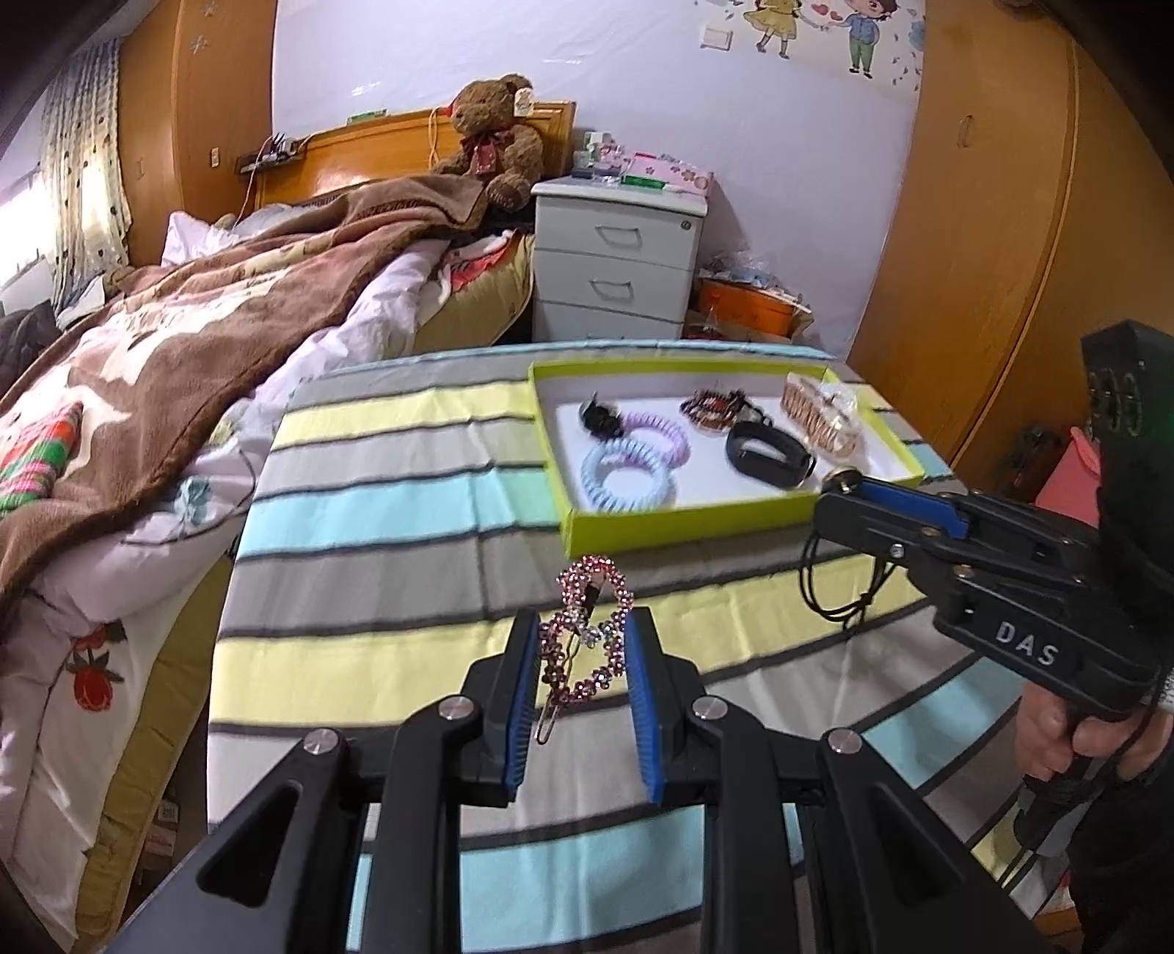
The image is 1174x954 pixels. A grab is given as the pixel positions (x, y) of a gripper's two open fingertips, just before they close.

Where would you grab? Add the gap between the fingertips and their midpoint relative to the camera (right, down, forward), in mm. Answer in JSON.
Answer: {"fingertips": [[709, 445], [820, 476]], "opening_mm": 88, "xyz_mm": [132, -31, 299]}

